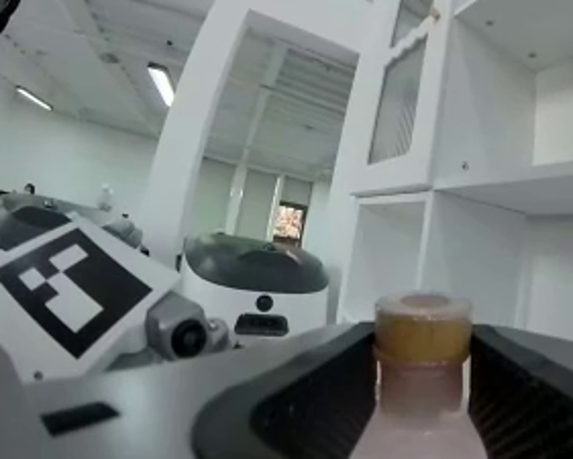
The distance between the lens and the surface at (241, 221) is 688 cm.
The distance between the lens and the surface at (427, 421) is 10 cm.
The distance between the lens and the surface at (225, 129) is 477 cm.
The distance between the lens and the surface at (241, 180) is 661 cm.
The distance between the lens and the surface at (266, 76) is 277 cm.
